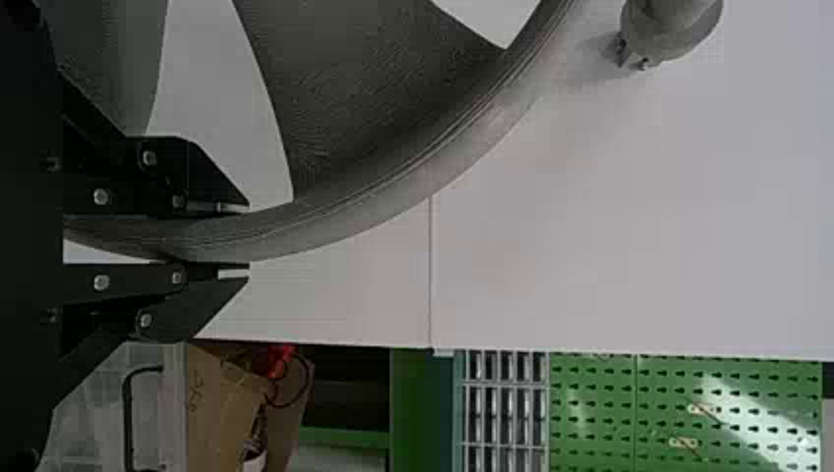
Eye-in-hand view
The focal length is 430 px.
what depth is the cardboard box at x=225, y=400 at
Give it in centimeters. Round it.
78 cm
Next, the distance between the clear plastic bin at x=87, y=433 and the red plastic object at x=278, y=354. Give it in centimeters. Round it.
38 cm
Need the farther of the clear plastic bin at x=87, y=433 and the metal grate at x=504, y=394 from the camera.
the metal grate
